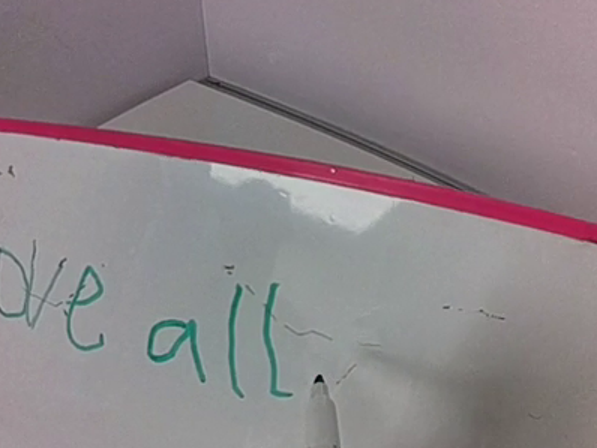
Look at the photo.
distance from camera to the whiteboard near (x=530, y=402): 144mm.
the surface at (x=161, y=68) vs the surface at (x=15, y=283) farther: The surface at (x=161, y=68).
the surface at (x=273, y=238) depth (from camera): 165mm.
real distance the surface at (x=417, y=149) to the surface at (x=474, y=262): 548mm.
true distance the whiteboard near (x=530, y=402) to the surface at (x=273, y=238): 97mm.
closer: the surface at (x=417, y=149) or the surface at (x=474, y=262): The surface at (x=474, y=262).
depth to the surface at (x=576, y=304): 136mm.
